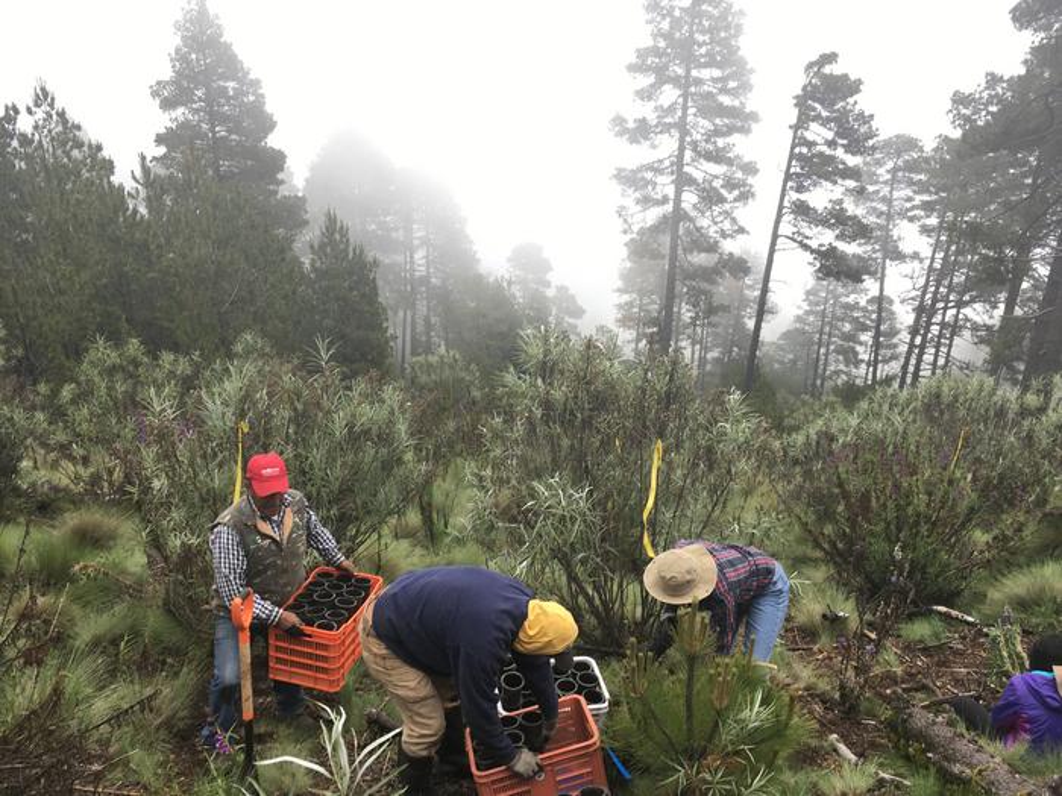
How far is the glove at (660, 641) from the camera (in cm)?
490.0
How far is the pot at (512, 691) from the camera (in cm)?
407.0
